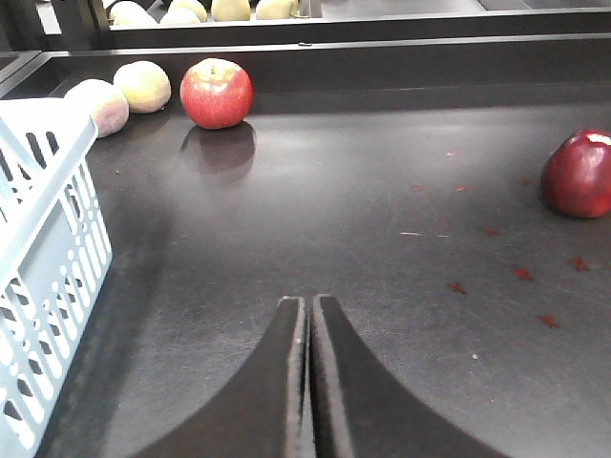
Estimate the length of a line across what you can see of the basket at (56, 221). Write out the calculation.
Real size ~ 24.6 cm
Endpoints: (56, 98), (56, 403)
Size in pixels = 403 - 98 = 305 px
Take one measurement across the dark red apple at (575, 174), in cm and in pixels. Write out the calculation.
Real size ~ 8.4 cm
Endpoints: (575, 134), (575, 217)
Size in pixels = 217 - 134 = 83 px
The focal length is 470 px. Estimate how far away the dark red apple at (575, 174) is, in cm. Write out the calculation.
Depth = focal length * real size / size in pixels = 470 * 8.4 / 83 = 47.6 cm
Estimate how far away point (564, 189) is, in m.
0.477
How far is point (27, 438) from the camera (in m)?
0.302
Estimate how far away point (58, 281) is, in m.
0.350
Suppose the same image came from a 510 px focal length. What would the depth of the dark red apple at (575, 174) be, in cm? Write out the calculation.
Depth = focal length * real size / size in pixels = 510 * 8.4 / 83 = 51.6 cm
